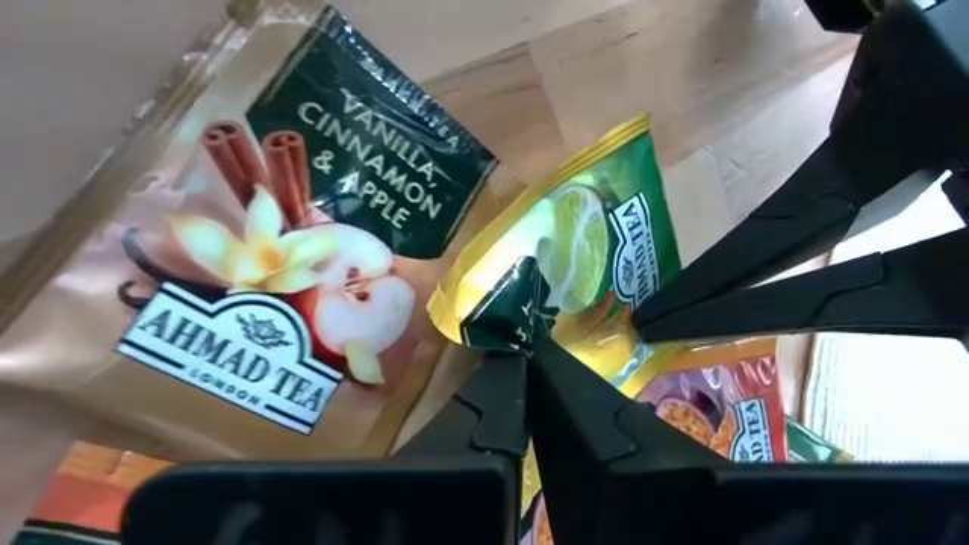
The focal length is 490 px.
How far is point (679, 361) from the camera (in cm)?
13.5
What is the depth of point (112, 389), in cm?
7.5
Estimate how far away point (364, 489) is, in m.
0.034
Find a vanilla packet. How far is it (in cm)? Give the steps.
Pixel: (220, 286)
Edge pixels: (142, 429), (420, 88)
Span in pixels = √((420 - 142)² + (429 - 88)²) = 440 px
Actual span ≈ 7.7 cm
Depth = focal length × actual span / span in pixels = 490 × 7.7 / 440 = 8.6 cm
